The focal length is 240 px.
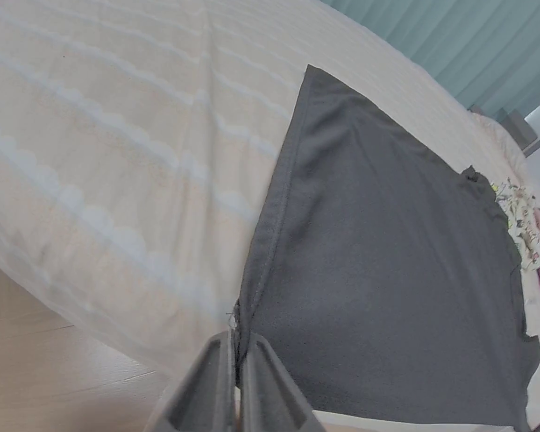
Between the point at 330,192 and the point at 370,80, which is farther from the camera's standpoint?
the point at 370,80

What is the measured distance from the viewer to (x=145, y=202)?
0.520ft

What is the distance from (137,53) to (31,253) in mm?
250

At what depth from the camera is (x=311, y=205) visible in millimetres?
211

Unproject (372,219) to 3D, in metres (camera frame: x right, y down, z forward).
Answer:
(0.103, 0.003, 0.239)

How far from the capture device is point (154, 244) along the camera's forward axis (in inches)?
5.87

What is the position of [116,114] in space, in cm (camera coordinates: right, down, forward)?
(-13.5, -9.2, 18.0)

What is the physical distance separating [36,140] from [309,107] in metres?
0.29

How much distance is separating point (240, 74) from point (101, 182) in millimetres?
228

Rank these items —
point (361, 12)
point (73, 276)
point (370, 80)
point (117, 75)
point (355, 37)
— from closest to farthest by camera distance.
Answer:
point (73, 276), point (117, 75), point (370, 80), point (355, 37), point (361, 12)

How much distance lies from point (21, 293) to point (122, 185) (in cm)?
51.5

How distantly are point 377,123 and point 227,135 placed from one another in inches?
9.95

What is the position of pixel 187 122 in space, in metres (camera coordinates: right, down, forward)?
(-0.076, -0.089, 0.211)

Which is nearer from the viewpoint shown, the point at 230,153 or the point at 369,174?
the point at 230,153

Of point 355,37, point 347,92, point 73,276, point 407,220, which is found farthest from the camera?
point 355,37

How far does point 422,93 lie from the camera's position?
70.9 cm

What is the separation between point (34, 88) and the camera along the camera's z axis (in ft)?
0.50

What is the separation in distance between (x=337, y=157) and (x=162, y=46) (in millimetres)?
264

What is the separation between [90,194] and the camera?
0.468ft

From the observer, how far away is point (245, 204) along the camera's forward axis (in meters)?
0.19

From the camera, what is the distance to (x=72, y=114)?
16.0 centimetres

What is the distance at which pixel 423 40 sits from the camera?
1187 mm

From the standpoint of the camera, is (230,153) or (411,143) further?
(411,143)
